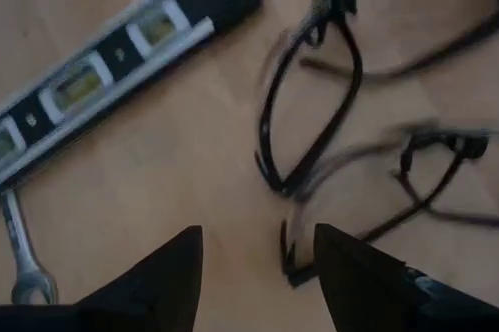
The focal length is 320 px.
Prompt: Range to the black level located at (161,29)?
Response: 0.185 m.

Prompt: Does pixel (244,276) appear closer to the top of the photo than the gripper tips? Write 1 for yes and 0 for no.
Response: 0.

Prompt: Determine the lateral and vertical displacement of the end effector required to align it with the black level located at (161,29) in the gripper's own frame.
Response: Left 0.048 m and up 0.075 m.

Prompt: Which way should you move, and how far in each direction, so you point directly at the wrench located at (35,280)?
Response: Left 0.130 m and down 0.070 m.

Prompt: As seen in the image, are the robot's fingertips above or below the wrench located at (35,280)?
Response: Above.

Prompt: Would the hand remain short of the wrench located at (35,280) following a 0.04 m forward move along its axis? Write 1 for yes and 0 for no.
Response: 1

